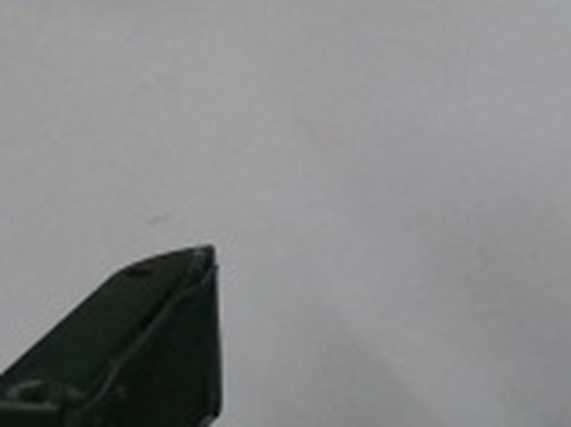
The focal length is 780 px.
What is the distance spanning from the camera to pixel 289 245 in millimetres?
167

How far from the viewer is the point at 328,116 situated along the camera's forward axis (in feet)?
0.624

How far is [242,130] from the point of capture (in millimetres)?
194

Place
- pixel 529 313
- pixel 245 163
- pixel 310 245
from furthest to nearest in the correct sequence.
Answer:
1. pixel 245 163
2. pixel 310 245
3. pixel 529 313

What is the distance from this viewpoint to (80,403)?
0.065 m

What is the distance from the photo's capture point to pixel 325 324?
0.499 ft

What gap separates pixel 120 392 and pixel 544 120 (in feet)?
0.434

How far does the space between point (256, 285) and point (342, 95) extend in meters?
0.058

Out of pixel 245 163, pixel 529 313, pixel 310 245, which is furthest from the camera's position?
pixel 245 163

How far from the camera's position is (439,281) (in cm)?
15.2

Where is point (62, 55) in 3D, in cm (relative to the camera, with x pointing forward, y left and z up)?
(23.0, 5.9, 4.3)

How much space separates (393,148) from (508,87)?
0.109ft

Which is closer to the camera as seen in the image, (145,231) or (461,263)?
(461,263)

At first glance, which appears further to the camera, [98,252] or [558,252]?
[98,252]

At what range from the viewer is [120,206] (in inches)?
7.31

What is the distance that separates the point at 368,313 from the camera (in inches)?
5.96

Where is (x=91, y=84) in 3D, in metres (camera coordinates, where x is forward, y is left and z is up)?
(0.218, 0.049, 0.034)

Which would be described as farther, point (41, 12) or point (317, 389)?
point (41, 12)

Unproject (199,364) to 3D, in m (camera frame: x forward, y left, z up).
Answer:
(0.087, 0.009, -0.016)

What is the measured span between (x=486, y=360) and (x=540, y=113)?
6.7 centimetres

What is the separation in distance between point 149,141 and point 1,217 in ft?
0.121

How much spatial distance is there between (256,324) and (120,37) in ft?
0.358

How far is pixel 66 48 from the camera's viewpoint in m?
0.231
